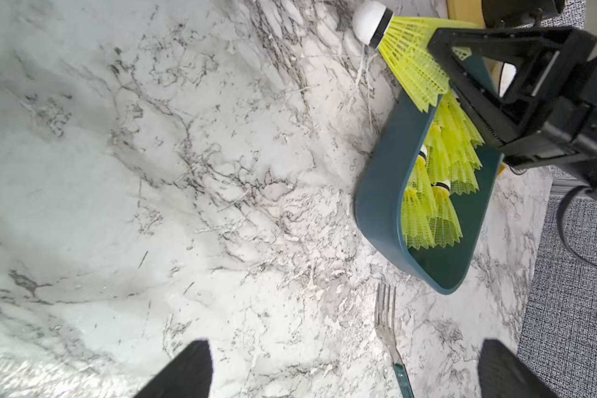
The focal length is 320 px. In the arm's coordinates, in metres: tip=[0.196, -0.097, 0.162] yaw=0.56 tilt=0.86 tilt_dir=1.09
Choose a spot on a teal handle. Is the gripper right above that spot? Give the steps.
Teal handle: at (397, 367)
Going straight down, the gripper lands at: (170, 246)
Gap right in the image ≈ 0.235 m
Gap up in the image ≈ -0.182 m
Image right, in the arm's axes = (cos(yaw), sin(yaw)) = (cos(0.56), sin(0.56)) = (0.847, 0.531)
Image up, in the arm's axes = (-sin(yaw), cos(yaw)) = (-0.531, 0.847)
Move = gap right × image right + gap up × image up = 0.235 × (0.847, 0.531) + (-0.182) × (-0.531, 0.847) = (0.296, -0.029) m
Goal = tip + move = (0.196, -0.097) + (0.296, -0.029) = (0.492, -0.126) m
Length of the move = √(0.296² + (-0.029)²) = 0.297 m
Lined up (within 0.02 m)? 0.297 ≥ 0.02, so no
